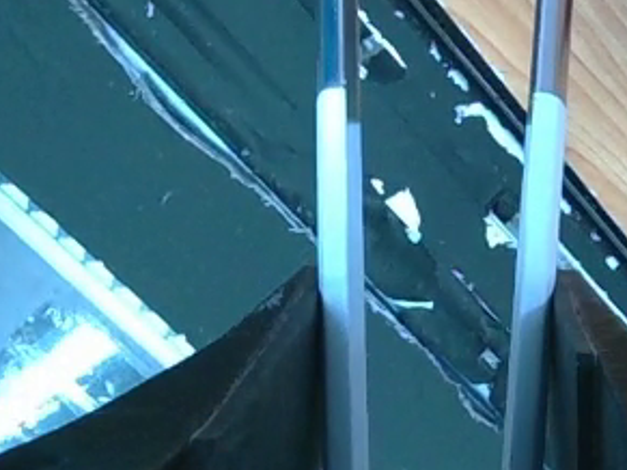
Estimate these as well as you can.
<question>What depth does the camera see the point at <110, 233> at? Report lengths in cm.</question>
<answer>27.8 cm</answer>
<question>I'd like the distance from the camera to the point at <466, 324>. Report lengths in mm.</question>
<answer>277 mm</answer>
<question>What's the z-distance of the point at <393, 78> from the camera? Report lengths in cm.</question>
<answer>24.6 cm</answer>
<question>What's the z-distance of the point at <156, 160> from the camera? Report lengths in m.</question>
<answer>0.265 m</answer>
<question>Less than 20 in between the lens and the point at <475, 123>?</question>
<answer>yes</answer>
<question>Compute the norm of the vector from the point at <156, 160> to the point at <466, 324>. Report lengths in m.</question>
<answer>0.101 m</answer>
